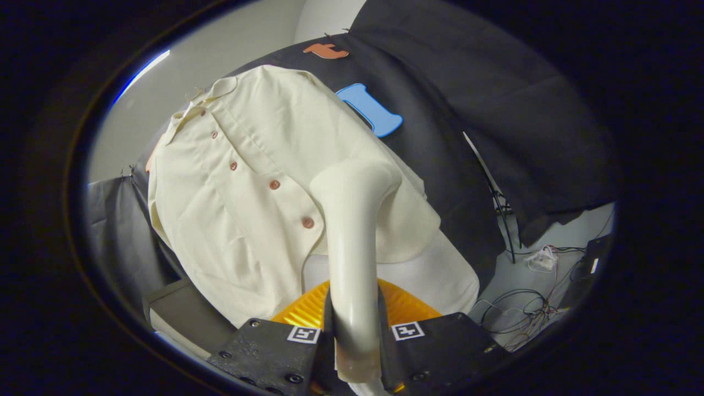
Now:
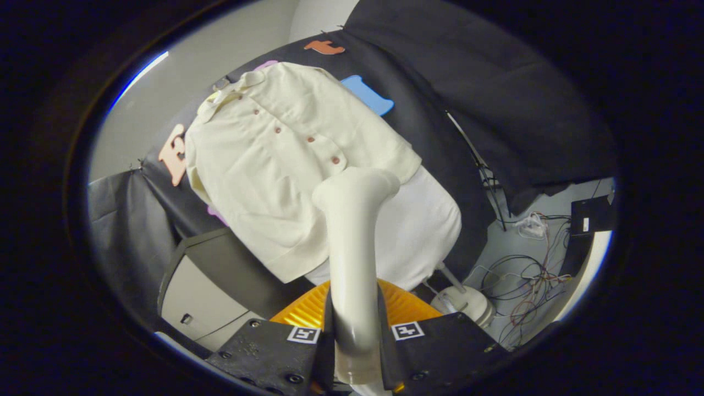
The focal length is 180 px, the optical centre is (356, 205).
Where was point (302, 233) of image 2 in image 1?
[266, 308]
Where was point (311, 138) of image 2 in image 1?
[275, 183]
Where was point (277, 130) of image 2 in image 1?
[232, 165]
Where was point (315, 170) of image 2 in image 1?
[277, 231]
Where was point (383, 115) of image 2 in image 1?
[386, 135]
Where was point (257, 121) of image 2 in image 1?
[213, 149]
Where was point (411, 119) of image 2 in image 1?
[421, 139]
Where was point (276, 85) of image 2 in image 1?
[245, 95]
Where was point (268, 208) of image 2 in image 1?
[224, 272]
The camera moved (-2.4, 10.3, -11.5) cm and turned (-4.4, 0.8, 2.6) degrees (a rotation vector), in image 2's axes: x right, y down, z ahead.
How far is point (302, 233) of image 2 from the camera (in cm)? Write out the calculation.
Same point in image 1: (266, 308)
Lens distortion: too large to triangulate
Depth ≈ 31.2 cm
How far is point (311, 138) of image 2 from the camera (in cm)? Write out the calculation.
Same point in image 1: (275, 183)
Lens distortion: too large to triangulate
Depth ≈ 33.2 cm
